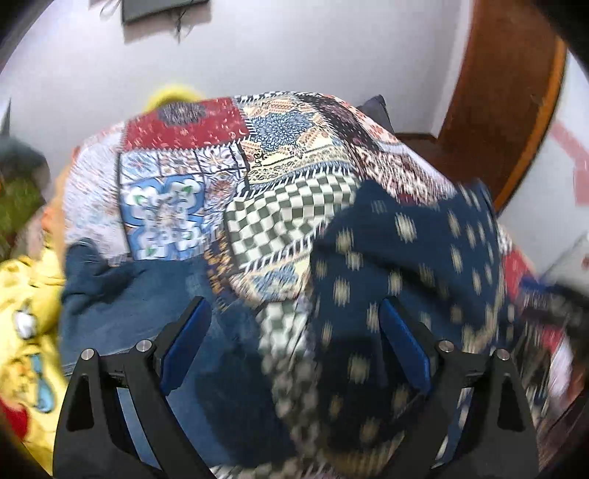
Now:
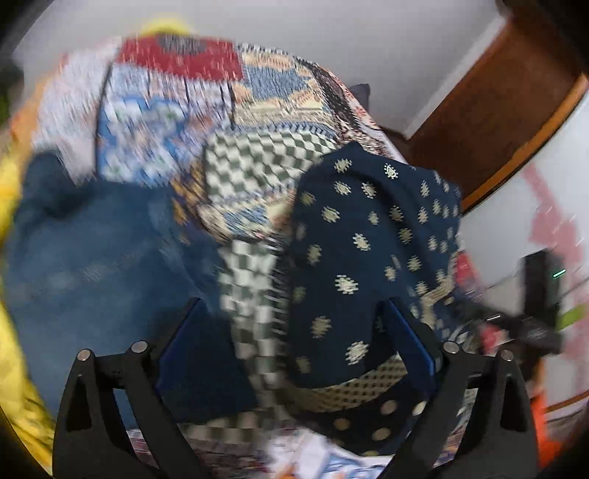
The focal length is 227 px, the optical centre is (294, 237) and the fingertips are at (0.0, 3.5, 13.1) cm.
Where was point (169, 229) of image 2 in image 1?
[206, 299]
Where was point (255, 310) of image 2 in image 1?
[292, 369]
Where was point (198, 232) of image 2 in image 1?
[232, 300]
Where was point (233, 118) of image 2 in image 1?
[247, 178]
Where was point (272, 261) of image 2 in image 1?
[304, 317]
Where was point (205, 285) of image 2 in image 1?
[244, 350]
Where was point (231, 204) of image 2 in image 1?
[259, 268]
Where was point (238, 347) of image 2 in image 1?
[278, 406]
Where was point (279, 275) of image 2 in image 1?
[309, 328]
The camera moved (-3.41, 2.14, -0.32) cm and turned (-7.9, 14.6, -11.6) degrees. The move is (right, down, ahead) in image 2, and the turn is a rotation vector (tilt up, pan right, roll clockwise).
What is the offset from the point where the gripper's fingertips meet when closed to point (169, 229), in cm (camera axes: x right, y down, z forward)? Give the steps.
In image 1: (206, 299)
Lens distortion: too large to triangulate
Depth by eye ≈ 20.8 cm
Right of the camera ≈ -12.9 cm
Down from the camera ≈ -0.9 cm
From the fingertips = (right, down, depth) − fingertips = (-12.9, -0.9, 20.8) − (0.0, 3.5, 13.1) = (-12.9, -4.4, 7.7) cm
If I closed now, would that point be between the fingertips? no
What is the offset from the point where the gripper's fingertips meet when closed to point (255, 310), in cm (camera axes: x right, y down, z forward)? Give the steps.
In image 1: (292, 369)
Lens distortion: noticeable, but triangulation still works here
Without the rotation = (292, 369) rotated by (7.9, -14.6, 11.6) degrees = (212, 326)
Shift in x = 212 − 255 = -43 px
Pixels from centre = 212 − 294 = -82 px
Depth = (focal length × move right − pixels from centre × move ahead) ÷ shift = (227 × (-3.41) − (-82) × (-0.32)) ÷ (-43) = (-774.07 − 26.24) ÷ (-43) = -800.31 ÷ (-43) = 18.6 cm
Right of the camera ≈ -3.4 cm
Down from the camera ≈ 6.2 cm
From the fingertips = (right, down, depth) − fingertips = (-3.4, 6.2, 18.6) − (0.0, 3.5, 13.1) = (-3.4, 2.7, 5.5) cm
If I closed now, would that point be between the fingertips? no
